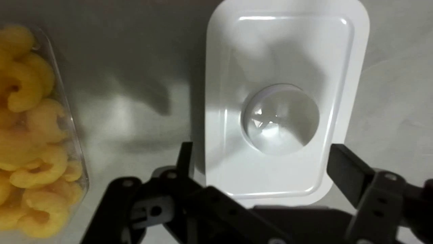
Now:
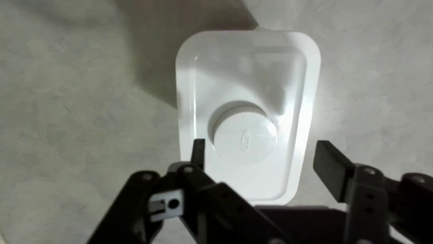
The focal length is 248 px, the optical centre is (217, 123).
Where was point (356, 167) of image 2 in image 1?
on the gripper
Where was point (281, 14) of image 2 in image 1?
out of view
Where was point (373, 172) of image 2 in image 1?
on the gripper
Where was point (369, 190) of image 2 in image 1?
on the gripper
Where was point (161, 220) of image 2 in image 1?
on the gripper
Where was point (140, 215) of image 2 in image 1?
on the gripper
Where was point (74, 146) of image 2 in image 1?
out of view
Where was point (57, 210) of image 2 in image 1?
out of view
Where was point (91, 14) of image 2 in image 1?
out of view
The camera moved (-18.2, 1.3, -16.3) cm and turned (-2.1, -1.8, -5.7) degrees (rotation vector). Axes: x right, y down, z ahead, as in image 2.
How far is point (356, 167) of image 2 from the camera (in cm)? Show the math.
Match in image 1: it moves with the camera, so can't triangulate
Depth ≈ 12.5 cm
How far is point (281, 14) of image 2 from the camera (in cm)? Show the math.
Match in image 1: out of view, so can't triangulate
Depth ≈ 31.6 cm
